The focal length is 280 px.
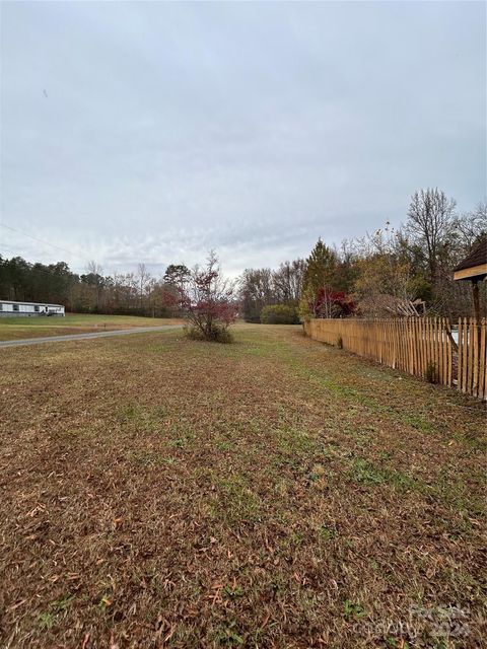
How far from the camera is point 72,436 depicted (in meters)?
3.37

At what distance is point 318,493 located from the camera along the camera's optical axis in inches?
93.7

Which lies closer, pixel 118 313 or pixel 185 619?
pixel 185 619

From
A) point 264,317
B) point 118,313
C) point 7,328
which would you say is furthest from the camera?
point 118,313

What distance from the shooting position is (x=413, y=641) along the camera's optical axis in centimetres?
132

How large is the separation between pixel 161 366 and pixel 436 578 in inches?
261

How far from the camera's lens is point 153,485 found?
2.48 metres

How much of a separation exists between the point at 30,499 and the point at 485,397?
5958 mm

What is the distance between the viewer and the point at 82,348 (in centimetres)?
1027

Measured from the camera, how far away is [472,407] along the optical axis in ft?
14.2

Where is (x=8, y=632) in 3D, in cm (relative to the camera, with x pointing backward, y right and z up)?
(-133, -112, -147)

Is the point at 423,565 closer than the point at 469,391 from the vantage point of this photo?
Yes

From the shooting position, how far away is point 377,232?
61.4 ft

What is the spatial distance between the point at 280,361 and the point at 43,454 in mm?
6699

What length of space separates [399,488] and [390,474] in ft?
0.74

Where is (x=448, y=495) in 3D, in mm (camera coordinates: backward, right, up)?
(-2342, 1721, -1432)

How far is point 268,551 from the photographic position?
1.82 metres

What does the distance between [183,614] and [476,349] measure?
5.12 meters

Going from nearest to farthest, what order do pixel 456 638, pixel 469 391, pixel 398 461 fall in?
pixel 456 638 → pixel 398 461 → pixel 469 391

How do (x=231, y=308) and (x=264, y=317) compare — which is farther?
(x=264, y=317)

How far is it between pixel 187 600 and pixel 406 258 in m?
22.2

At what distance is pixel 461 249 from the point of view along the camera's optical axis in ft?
61.6

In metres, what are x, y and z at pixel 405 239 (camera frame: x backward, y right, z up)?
(-20.25, 11.72, 6.14)
